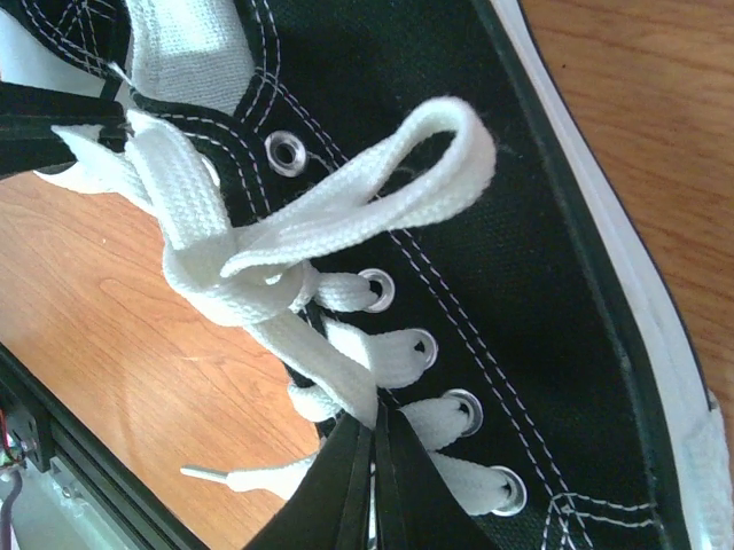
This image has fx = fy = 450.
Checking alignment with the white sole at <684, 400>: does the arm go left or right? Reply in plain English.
Horizontally, the white sole at <684, 400> is offset from the gripper to the right.
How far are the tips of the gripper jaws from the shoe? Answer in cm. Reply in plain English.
The separation between the fingertips and the shoe measures 5.5cm.
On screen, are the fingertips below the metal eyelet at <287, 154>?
Yes.
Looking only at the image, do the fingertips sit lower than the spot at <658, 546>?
No.
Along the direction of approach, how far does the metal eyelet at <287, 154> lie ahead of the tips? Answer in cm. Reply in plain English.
Projected onto the approach axis, the distance from the fingertips to the metal eyelet at <287, 154> comes to 2.6cm.
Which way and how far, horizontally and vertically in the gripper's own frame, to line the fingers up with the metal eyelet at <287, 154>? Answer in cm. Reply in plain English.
To center the metal eyelet at <287, 154> on the tool axis, the gripper moves 1.9cm to the left and 5.3cm up.
